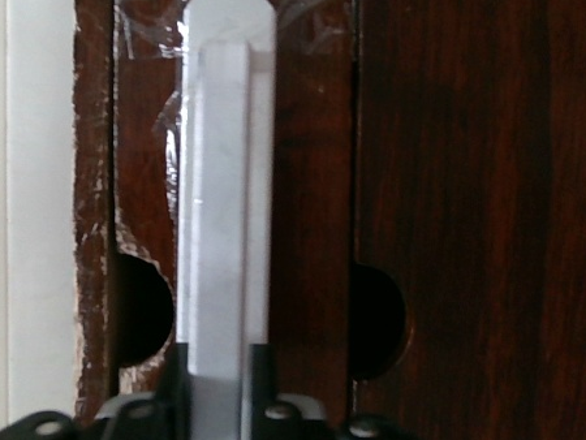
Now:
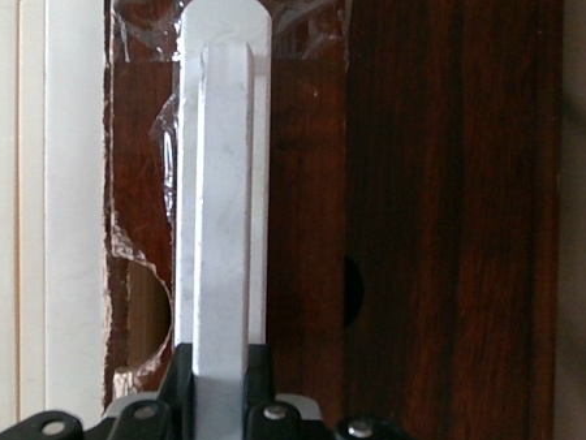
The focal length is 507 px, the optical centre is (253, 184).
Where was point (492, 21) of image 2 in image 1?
out of view
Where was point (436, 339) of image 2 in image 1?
[512, 389]
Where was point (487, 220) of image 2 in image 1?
[583, 231]
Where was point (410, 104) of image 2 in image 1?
[477, 74]
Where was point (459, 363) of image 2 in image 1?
[542, 423]
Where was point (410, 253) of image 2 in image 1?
[476, 273]
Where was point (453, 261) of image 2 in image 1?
[535, 284]
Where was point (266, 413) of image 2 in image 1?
on the gripper
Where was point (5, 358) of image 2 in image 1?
out of view
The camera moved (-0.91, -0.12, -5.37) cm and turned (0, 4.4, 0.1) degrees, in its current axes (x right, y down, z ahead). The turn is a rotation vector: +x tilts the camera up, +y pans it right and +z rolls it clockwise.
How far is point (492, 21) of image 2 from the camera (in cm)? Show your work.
In image 1: out of view, so can't triangulate
Depth ≈ 23.3 cm
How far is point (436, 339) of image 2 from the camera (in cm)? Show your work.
In image 1: (512, 389)
Lens distortion: small
Without the rotation = (512, 389) rotated by (0, -4.4, -0.1) degrees = (465, 381)
Disparity in y = 381 - 339 = 42 px
Pixels from centre = 381 - 184 = 197 px
Depth = (focal length × move down - pixels from centre × move ahead) / disparity = (507 × (-0.12) - 197 × (-5.37)) / 42 = (-60.84 - (-1057.89)) / 42 = 997.05 / 42 = 23.7 cm
